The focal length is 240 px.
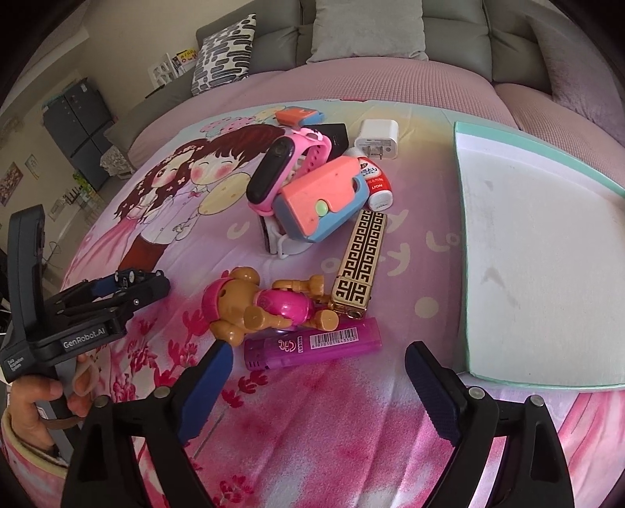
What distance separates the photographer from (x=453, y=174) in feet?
0.59

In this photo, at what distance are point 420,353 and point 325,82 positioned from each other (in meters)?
0.56

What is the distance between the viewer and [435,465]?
8.3 cm

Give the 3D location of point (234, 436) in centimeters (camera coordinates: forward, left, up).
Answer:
(11.2, 4.9, -9.5)

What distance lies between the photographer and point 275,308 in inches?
4.59

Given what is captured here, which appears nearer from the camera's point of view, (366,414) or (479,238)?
(366,414)

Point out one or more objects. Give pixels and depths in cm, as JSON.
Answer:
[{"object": "purple lighter", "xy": [313, 346], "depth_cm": 12.8}, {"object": "gold patterned lighter", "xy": [359, 262], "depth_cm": 14.4}]

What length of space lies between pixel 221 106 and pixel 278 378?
791mm

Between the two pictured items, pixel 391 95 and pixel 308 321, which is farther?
pixel 391 95

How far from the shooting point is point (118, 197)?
0.35 metres

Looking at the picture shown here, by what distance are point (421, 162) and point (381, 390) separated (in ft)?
0.66

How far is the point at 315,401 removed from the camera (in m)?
0.12

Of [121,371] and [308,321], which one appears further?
[121,371]

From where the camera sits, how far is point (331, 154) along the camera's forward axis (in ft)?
0.70

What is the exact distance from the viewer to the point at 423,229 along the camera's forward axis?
0.16 meters

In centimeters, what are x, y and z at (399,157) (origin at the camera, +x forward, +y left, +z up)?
(20.6, -8.1, 11.6)

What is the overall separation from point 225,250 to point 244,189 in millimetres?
81

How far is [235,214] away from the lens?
215mm
